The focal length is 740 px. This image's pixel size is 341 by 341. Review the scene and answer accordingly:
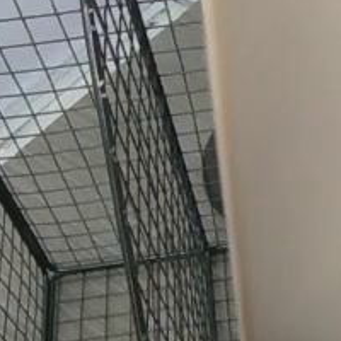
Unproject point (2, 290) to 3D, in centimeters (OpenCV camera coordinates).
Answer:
(-9.8, 7.4, 47.3)

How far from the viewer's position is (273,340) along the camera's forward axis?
7.4 cm

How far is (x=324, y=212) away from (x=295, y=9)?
19 millimetres

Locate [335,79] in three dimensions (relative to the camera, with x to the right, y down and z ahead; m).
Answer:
(0.014, -0.008, 0.062)

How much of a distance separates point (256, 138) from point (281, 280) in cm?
1.5

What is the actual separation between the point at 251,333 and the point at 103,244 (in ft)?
1.34

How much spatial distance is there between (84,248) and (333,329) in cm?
41.5

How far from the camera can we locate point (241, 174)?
65 mm

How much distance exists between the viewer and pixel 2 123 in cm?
58.8

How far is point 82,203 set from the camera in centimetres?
50.3

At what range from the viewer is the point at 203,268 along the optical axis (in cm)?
44.8

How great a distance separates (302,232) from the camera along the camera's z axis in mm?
68

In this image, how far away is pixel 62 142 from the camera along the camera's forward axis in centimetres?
54.0

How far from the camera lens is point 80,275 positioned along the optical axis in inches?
18.44
